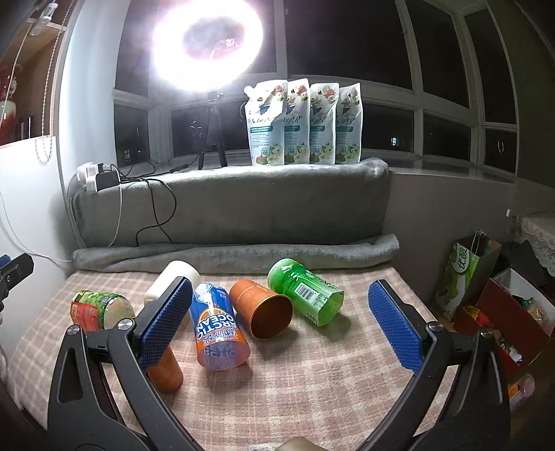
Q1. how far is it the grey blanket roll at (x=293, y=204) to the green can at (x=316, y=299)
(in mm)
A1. 210 mm

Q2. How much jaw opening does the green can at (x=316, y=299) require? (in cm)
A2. 5.6 cm

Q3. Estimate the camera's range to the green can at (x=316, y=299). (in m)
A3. 0.270 m

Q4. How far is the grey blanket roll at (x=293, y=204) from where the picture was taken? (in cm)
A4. 42.7 cm

